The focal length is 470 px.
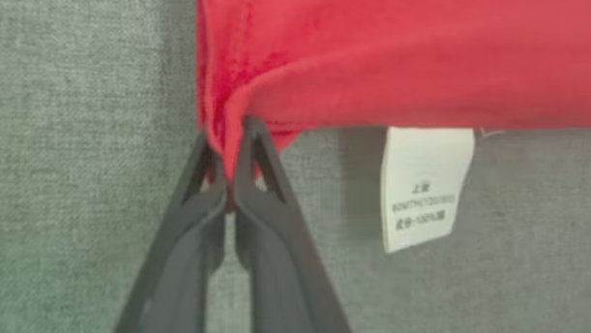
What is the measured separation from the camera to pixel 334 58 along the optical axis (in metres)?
0.12

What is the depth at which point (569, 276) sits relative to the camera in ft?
0.59

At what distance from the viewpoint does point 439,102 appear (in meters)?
0.14

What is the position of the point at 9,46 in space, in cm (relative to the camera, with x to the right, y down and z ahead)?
(-6.6, -2.7, 9.7)

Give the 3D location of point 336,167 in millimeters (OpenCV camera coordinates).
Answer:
(11, 0, 135)

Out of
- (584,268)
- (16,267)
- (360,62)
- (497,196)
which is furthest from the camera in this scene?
(584,268)

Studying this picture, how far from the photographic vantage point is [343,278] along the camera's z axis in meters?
0.13

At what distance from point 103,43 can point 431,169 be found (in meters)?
0.10

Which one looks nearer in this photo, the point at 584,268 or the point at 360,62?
the point at 360,62

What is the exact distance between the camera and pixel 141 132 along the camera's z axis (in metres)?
0.11

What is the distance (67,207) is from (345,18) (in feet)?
0.30

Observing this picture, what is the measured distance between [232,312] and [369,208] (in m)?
0.05

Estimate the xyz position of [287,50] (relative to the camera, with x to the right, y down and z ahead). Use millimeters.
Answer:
(-2, -31, 124)

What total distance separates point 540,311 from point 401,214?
7.2 cm

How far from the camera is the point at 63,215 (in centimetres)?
9.9

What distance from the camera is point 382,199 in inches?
5.27

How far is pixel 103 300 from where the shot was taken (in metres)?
0.10

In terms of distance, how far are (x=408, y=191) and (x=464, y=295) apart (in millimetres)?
41

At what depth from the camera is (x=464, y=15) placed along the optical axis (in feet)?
0.51

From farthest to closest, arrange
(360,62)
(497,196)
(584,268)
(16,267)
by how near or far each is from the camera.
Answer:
(584,268), (497,196), (360,62), (16,267)

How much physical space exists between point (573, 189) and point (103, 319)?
6.51 inches

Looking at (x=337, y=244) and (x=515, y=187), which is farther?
(x=515, y=187)

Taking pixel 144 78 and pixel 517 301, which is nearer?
pixel 144 78
